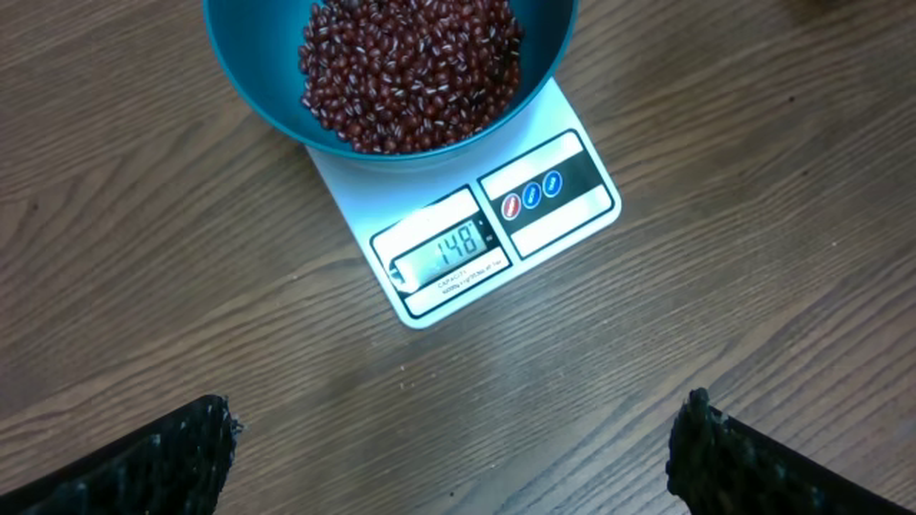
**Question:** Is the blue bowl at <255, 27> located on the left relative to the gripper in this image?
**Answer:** yes

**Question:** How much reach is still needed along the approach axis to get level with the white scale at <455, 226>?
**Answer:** 186 mm

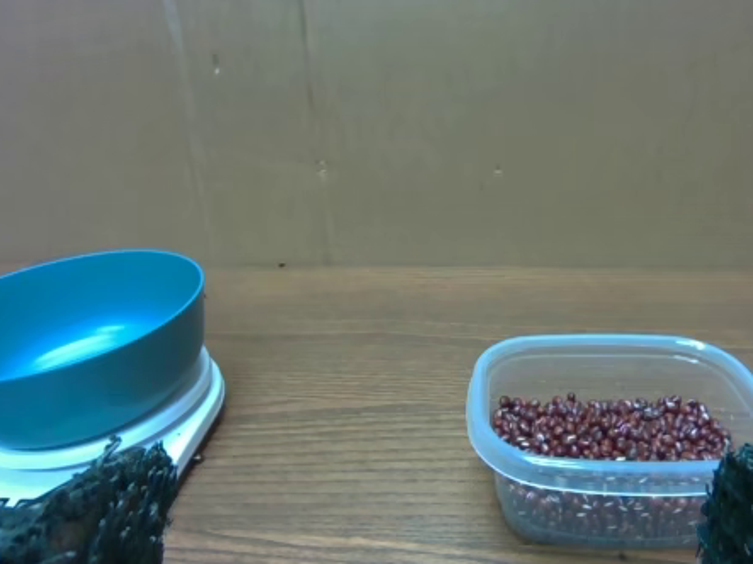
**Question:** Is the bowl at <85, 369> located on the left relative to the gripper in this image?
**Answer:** yes

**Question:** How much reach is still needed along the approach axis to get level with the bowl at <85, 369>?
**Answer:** 170 mm

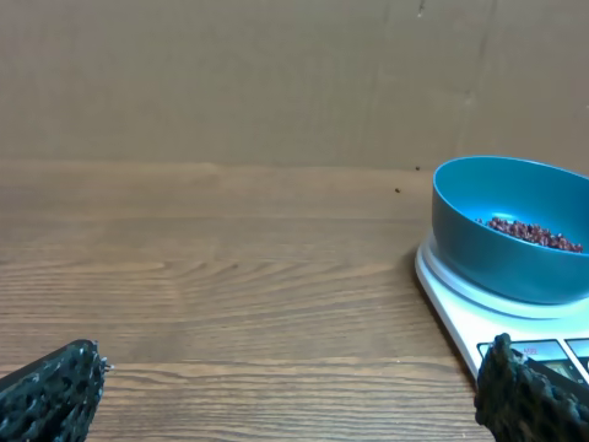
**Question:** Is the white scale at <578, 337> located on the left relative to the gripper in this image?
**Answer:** no

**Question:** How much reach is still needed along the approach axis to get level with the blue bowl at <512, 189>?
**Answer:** 307 mm

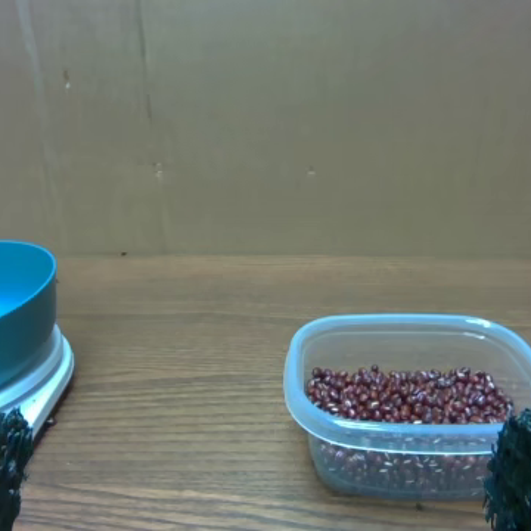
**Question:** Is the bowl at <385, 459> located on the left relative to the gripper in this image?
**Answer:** no

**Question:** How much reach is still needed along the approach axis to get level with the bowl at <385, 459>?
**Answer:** 124 mm

